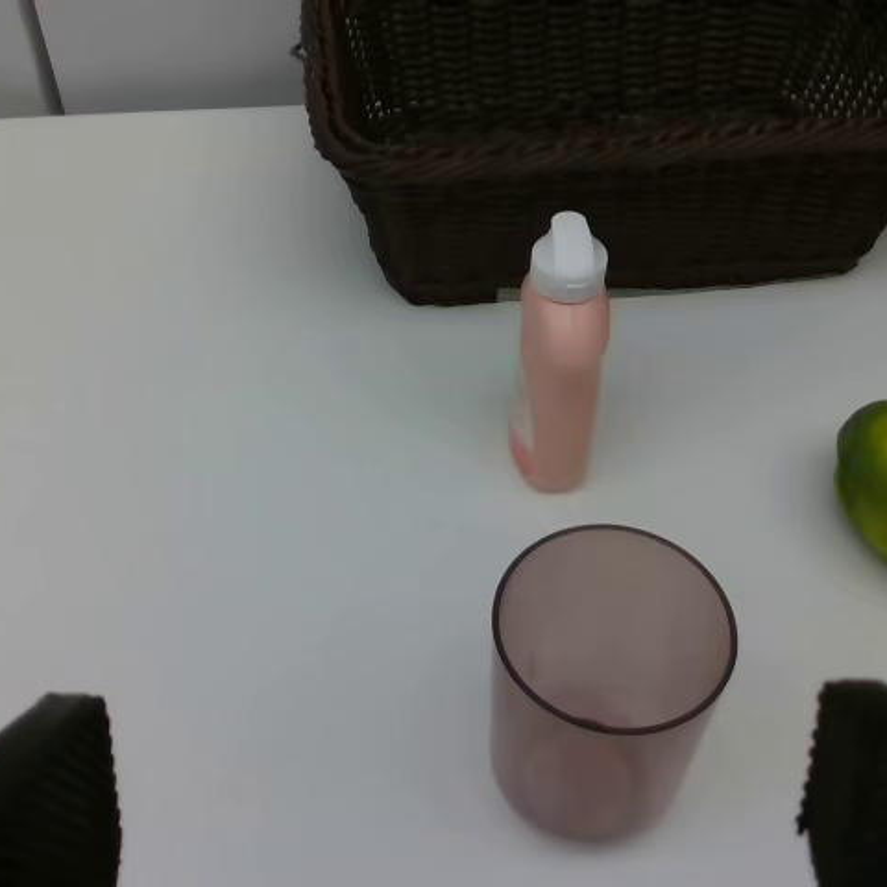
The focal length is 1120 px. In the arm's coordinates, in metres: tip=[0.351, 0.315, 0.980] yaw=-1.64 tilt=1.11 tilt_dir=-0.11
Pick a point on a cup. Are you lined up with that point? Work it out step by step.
Cup: pixel (614, 627)
Spot straight below the gripper: below the image
Error right in the image ~ 0.074 m
Error up in the image ~ 0.137 m
Image right, in the arm's axes = (cos(yaw), sin(yaw)) = (cos(-1.64), sin(-1.64)) = (-0.069, -0.998)
Image up, in the arm's axes = (-sin(yaw), cos(yaw)) = (0.998, -0.069)
Move = error right * image right + error up * image up = 0.074 * (-0.069, -0.998) + 0.137 * (0.998, -0.069) = (0.132, -0.083) m
Target = tip + move = (0.351, 0.315) + (0.132, -0.083) = (0.483, 0.232) m
Length of the move = sqrt(0.132**2 + (-0.083)**2) = 0.156 m
Lined up (within 0.02 m)? 0.156 >= 0.02, so no
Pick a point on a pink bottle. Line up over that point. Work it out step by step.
Pink bottle: pixel (564, 296)
Spot straight below the gripper: below the image
Error right in the image ~ 0.059 m
Error up in the image ~ 0.249 m
Image right, in the arm's axes = (cos(yaw), sin(yaw)) = (cos(-1.64), sin(-1.64)) = (-0.069, -0.998)
Image up, in the arm's axes = (-sin(yaw), cos(yaw)) = (0.998, -0.069)
Move = error right * image right + error up * image up = 0.059 * (-0.069, -0.998) + 0.249 * (0.998, -0.069) = (0.244, -0.076) m
Target = tip + move = (0.351, 0.315) + (0.244, -0.076) = (0.595, 0.239) m
Length of the move = sqrt(0.244**2 + (-0.076)**2) = 0.256 m
Lined up before moving (within 0.02 m)? 0.256 >= 0.02, so no
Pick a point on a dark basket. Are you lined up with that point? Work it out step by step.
Dark basket: pixel (734, 139)
Spot straight below the gripper: below the image
Error right in the image ~ 0.137 m
Error up in the image ~ 0.341 m
Image right, in the arm's axes = (cos(yaw), sin(yaw)) = (cos(-1.64), sin(-1.64)) = (-0.069, -0.998)
Image up, in the arm's axes = (-sin(yaw), cos(yaw)) = (0.998, -0.069)
Move = error right * image right + error up * image up = 0.137 * (-0.069, -0.998) + 0.341 * (0.998, -0.069) = (0.331, -0.160) m
Target = tip + move = (0.351, 0.315) + (0.331, -0.160) = (0.682, 0.155) m
Length of the move = sqrt(0.331**2 + (-0.160)**2) = 0.368 m
Lined up (within 0.02 m)? 0.368 >= 0.02, so no
